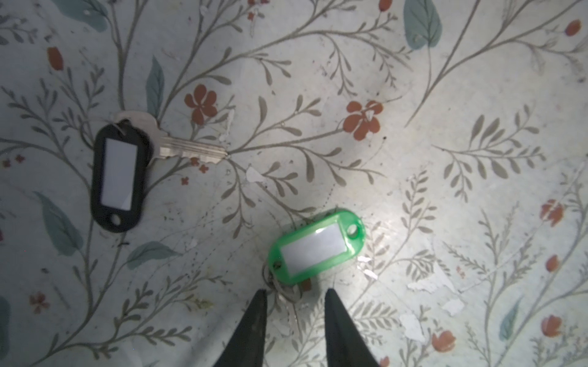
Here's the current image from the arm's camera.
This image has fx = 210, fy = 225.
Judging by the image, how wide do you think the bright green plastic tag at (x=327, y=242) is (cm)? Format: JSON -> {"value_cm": 2.2}
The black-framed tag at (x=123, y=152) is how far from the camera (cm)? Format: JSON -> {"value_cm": 9.4}
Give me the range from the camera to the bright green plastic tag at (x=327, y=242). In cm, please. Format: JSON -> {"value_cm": 10.0}
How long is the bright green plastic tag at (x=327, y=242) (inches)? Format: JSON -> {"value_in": 2.0}
